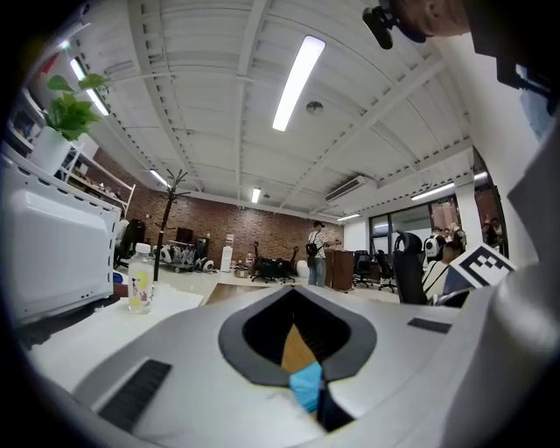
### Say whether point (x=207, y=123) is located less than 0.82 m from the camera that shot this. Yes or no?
no

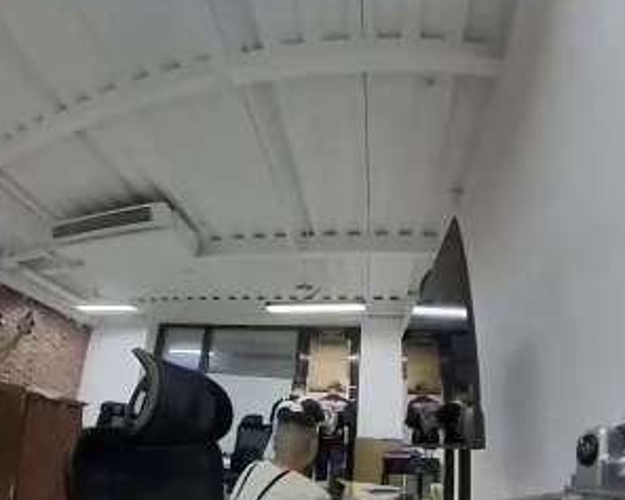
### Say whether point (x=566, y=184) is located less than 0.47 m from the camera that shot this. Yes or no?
no

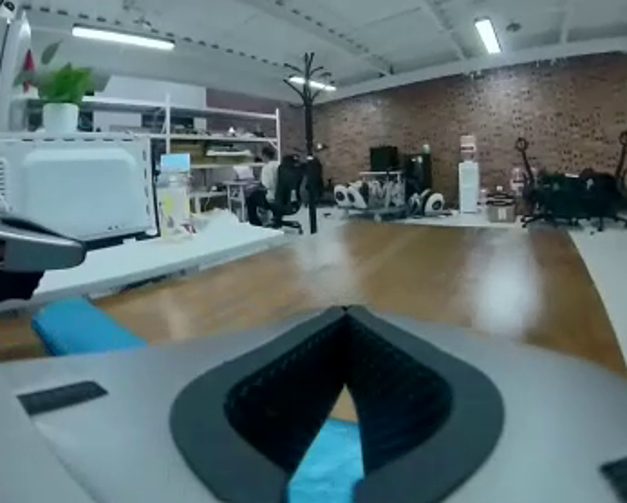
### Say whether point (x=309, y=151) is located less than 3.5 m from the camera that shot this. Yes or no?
yes

